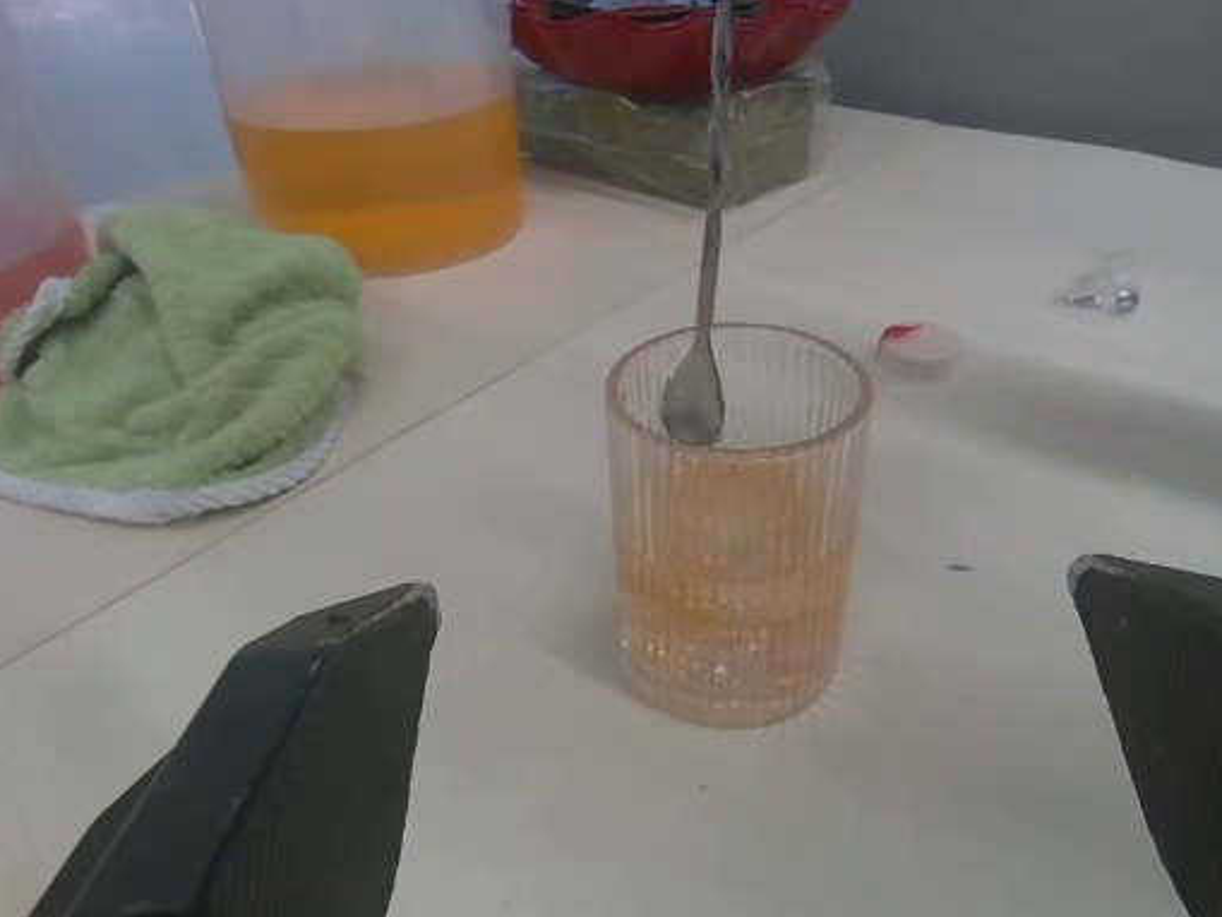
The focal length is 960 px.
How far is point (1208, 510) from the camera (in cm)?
34.1
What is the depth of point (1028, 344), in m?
0.448
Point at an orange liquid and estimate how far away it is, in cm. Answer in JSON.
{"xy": [731, 584], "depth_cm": 24.2}
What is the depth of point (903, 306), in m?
0.482
